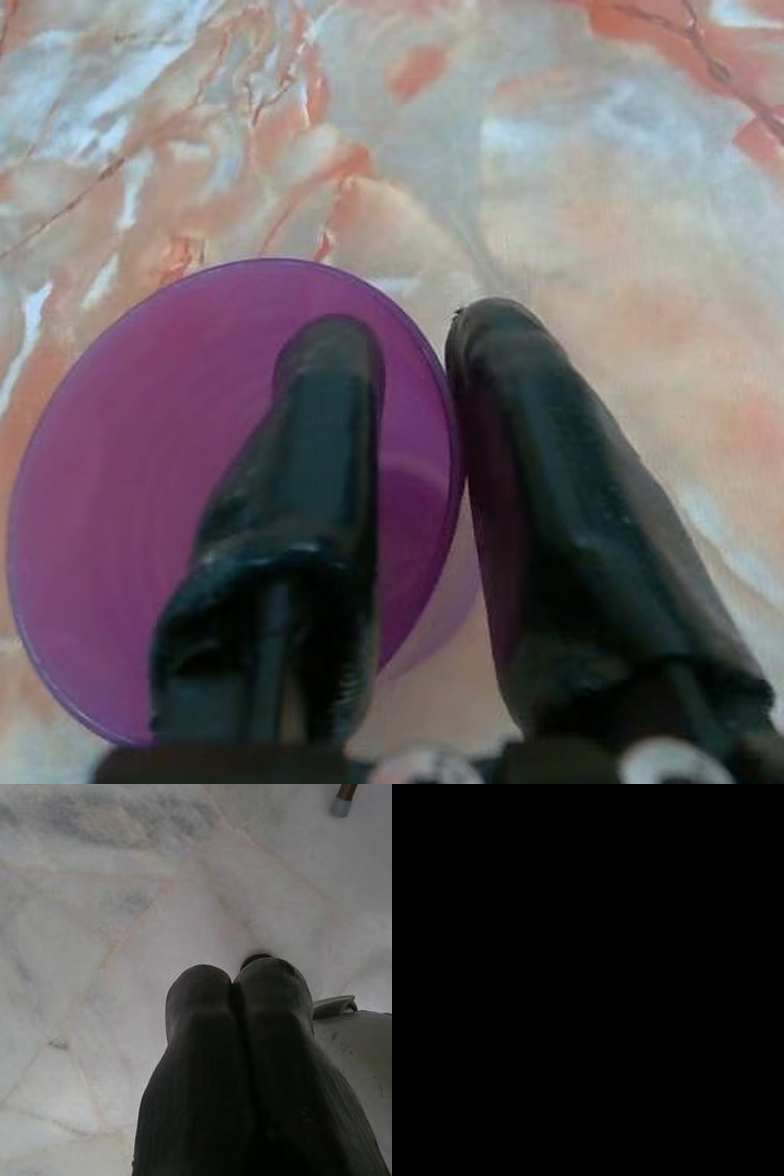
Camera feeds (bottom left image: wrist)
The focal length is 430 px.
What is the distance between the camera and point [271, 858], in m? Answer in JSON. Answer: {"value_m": 0.598}
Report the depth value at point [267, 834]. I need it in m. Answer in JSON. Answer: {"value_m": 0.595}
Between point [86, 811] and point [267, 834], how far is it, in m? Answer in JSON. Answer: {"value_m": 0.264}
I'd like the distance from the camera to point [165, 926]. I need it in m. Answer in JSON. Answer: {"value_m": 0.619}
